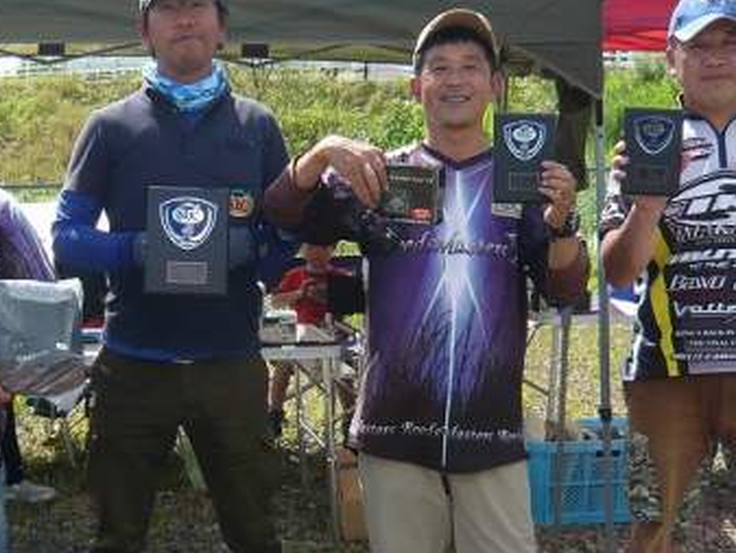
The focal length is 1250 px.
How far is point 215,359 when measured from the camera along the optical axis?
3.27 metres

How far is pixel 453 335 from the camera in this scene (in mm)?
3221

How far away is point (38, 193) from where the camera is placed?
51.2 ft

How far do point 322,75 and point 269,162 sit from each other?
25.9 metres

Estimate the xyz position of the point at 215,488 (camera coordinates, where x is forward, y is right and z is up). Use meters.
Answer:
(3.36, -0.42, -0.58)

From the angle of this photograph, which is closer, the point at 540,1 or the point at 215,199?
the point at 215,199

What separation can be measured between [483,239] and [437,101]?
0.37 meters

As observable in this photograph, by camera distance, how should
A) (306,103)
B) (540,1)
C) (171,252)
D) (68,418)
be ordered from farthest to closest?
1. (306,103)
2. (68,418)
3. (540,1)
4. (171,252)

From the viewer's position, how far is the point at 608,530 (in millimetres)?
4406

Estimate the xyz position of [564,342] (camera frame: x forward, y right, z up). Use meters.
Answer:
(5.11, 0.77, -0.27)

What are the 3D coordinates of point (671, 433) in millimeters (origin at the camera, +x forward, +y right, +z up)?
(3746, 873, -461)

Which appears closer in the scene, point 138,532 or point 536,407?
point 138,532

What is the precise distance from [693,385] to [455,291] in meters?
0.92

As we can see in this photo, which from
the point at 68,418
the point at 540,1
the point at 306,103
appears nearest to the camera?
the point at 540,1

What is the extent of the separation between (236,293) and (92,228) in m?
0.42

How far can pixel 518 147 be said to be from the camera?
3117 mm

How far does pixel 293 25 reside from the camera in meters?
4.15

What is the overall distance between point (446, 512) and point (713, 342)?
93 cm

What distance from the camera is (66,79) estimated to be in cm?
2923

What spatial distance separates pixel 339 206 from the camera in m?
3.17

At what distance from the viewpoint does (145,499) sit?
3328 mm

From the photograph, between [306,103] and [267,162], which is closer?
[267,162]

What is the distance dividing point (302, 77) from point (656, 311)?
24104mm
